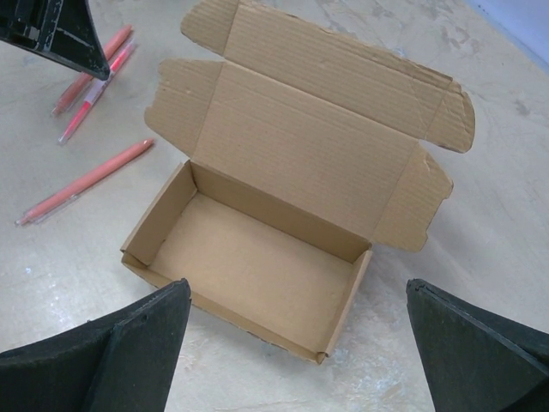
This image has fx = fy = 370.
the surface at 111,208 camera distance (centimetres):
38
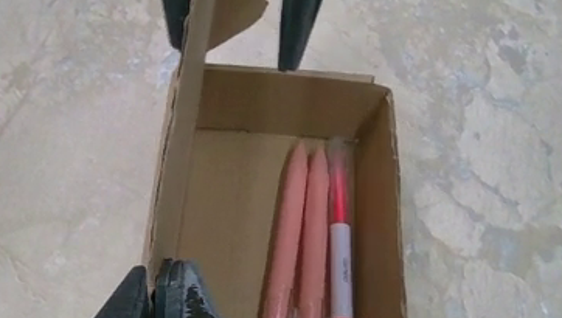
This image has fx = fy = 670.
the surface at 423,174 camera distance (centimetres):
37
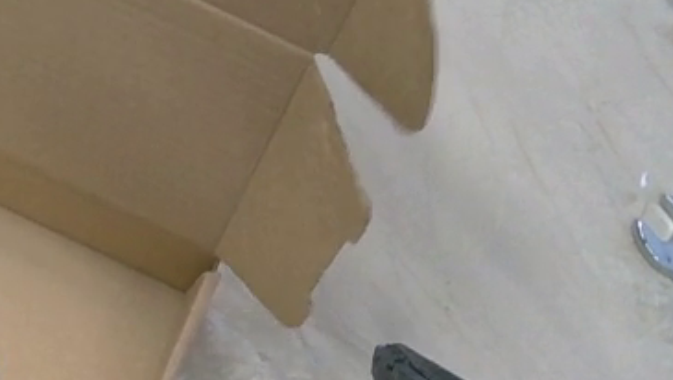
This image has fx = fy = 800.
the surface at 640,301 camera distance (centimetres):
39
